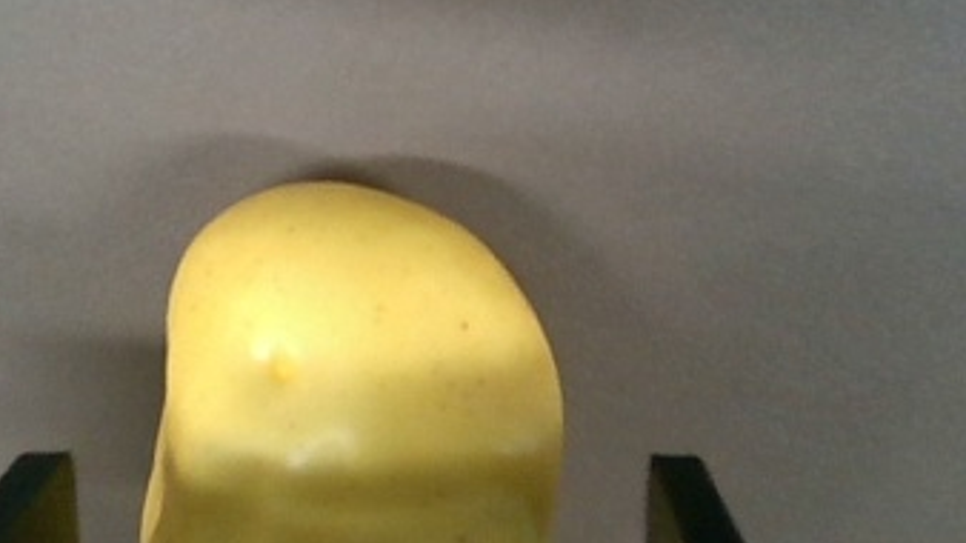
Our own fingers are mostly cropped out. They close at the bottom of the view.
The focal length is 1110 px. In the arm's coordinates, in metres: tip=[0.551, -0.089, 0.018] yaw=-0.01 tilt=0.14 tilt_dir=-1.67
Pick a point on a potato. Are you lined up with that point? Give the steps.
Potato: at (350, 481)
Where the gripper would land: (362, 539)
Offset right in the picture ≈ 0.002 m
Offset up in the picture ≈ 0.029 m
Picture right, in the arm's axes = (cos(yaw), sin(yaw)) = (cos(-0.01), sin(-0.01)) = (1.000, -0.010)
Picture up, in the arm's axes = (-sin(yaw), cos(yaw)) = (0.010, 1.000)
Move = offset right · picture right + offset up · picture up = 0.002 · (1.000, -0.010) + 0.029 · (0.010, 1.000) = (0.002, 0.029) m
New position = tip + move = (0.551, -0.089) + (0.002, 0.029) = (0.553, -0.060) m
Length of the move = √(0.002² + 0.029²) = 0.029 m
Lined up (within 0.02 m)? 0.029 ≥ 0.02, so no
